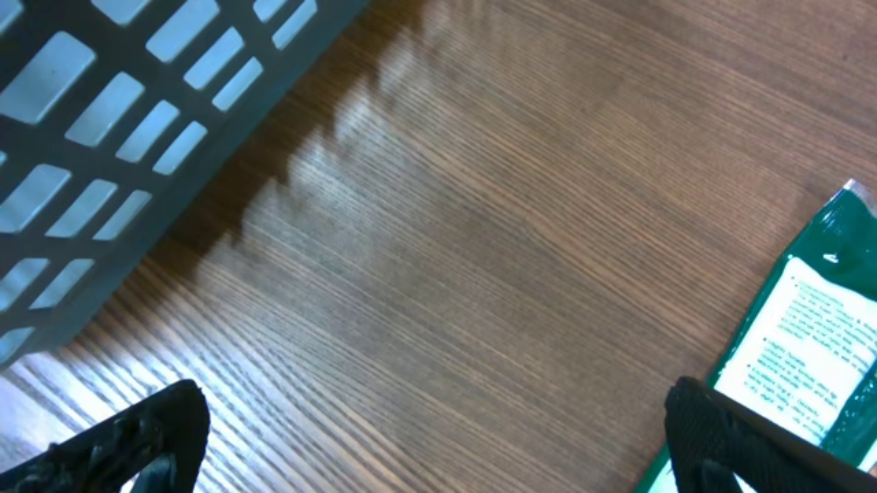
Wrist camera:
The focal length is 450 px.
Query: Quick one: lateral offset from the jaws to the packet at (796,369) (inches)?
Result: 6.5 in to the right
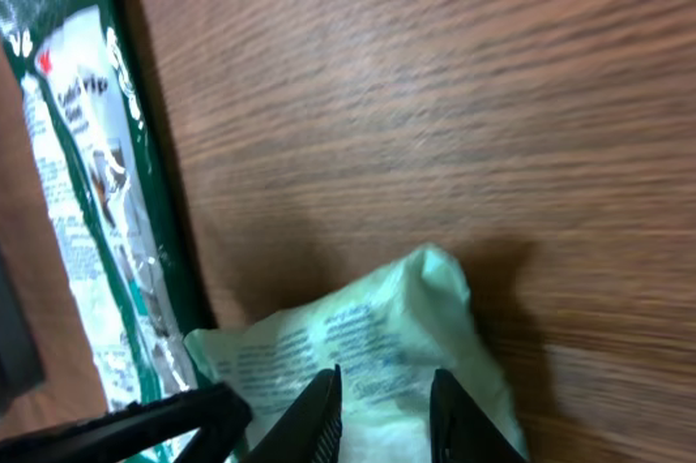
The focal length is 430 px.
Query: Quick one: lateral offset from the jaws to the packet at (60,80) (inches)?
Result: 5.5 in to the left
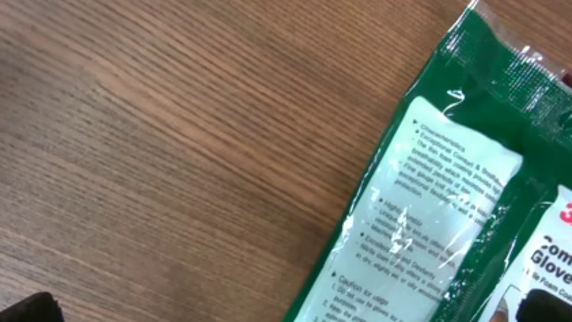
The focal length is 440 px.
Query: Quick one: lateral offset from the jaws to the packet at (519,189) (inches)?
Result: 3.7 in to the right
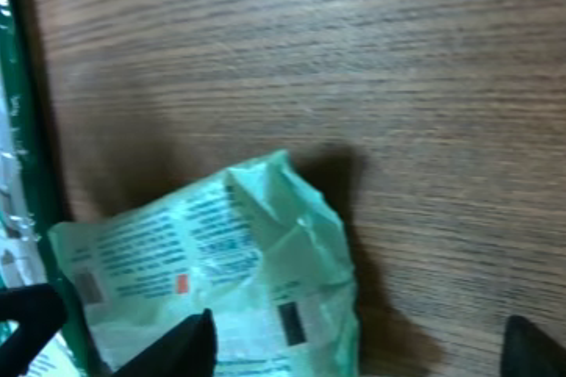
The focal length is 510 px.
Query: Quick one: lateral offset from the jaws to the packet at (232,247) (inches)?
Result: 1.3 in to the left
